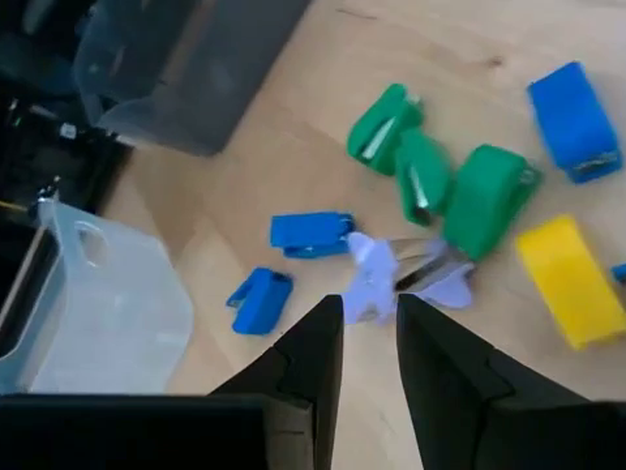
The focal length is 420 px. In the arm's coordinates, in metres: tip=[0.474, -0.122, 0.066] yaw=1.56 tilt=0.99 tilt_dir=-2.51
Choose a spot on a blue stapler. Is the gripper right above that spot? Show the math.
Blue stapler: at (575, 125)
Where the gripper would land: (481, 341)
Offset right in the picture ~ 0.050 m
Offset up in the picture ~ 0.058 m
Picture right, in the arm's axes = (cos(yaw), sin(yaw)) = (cos(1.56), sin(1.56)) = (0.011, 1.000)
Picture up, in the arm's axes = (-sin(yaw), cos(yaw)) = (-1.000, 0.011)
Move = offset right * picture right + offset up * picture up = 0.050 * (0.011, 1.000) + 0.058 * (-1.000, 0.011) = (-0.057, 0.051) m
New position = tip + move = (0.474, -0.122) + (-0.057, 0.051) = (0.417, -0.071) m
Distance to move = sqrt((-0.057)**2 + 0.051**2) = 0.076 m
Lined up (within 0.02 m)? 0.076 >= 0.02, so no
